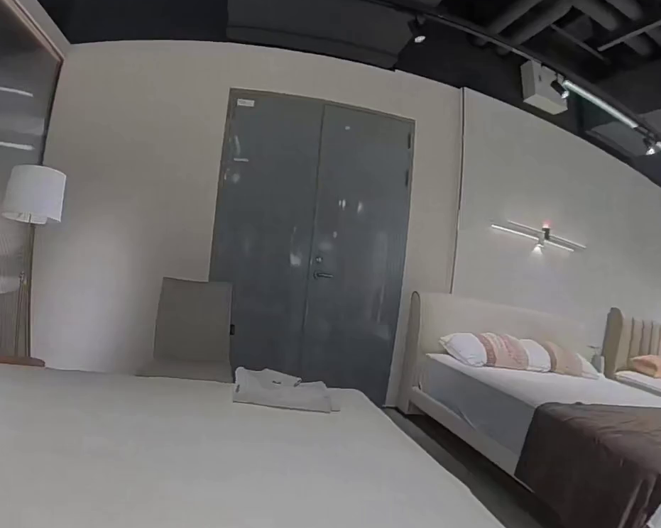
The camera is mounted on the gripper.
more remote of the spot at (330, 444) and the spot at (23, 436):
spot at (330, 444)
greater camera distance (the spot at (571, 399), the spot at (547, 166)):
spot at (547, 166)
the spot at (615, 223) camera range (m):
3.76
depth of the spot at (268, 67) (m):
2.98
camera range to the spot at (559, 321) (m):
3.28
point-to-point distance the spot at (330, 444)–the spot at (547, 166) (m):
3.68
